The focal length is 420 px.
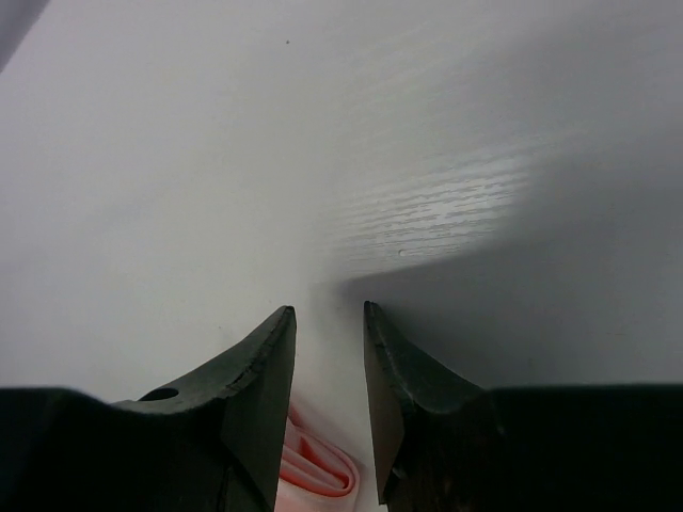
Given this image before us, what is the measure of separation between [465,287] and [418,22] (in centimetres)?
7.8

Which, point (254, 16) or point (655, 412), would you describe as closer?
point (655, 412)

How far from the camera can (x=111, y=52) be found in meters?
0.220

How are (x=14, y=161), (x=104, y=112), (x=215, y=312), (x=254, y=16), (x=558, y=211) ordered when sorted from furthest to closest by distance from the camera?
(x=14, y=161), (x=104, y=112), (x=215, y=312), (x=254, y=16), (x=558, y=211)

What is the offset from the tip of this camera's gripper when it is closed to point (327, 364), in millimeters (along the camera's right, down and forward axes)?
(-2, 24, 25)

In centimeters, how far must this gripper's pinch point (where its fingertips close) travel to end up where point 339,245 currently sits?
2.5

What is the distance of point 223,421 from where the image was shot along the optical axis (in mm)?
62

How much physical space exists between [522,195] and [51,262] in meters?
0.381

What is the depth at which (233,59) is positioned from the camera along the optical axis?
0.166 metres

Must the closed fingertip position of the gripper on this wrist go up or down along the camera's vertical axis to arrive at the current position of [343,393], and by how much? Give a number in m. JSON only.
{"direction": "down", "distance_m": 0.036}

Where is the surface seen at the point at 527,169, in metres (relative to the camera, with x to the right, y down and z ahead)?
(0.048, -0.024, 0.110)

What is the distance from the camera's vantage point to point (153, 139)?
0.215 metres

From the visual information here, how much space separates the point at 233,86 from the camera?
0.170 meters

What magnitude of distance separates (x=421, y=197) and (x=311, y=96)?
0.179ft

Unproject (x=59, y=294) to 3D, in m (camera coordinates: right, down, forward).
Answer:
(-0.246, 0.031, 0.361)

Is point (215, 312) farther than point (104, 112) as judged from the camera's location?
No

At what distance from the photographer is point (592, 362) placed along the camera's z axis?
4.36 inches

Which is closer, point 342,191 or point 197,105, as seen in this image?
point 342,191

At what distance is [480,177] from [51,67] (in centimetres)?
28.8

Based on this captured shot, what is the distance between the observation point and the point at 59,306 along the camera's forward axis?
367 mm

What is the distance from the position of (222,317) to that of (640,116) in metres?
0.187

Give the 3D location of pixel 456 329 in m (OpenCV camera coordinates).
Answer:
(0.036, 0.022, 0.133)

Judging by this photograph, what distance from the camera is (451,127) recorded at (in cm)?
12.0

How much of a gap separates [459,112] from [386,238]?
4.6 cm

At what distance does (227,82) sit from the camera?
0.171 m

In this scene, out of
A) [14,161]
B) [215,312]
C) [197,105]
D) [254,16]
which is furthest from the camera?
[14,161]

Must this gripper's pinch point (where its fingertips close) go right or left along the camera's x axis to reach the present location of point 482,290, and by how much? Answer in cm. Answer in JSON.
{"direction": "right", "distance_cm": 4.7}
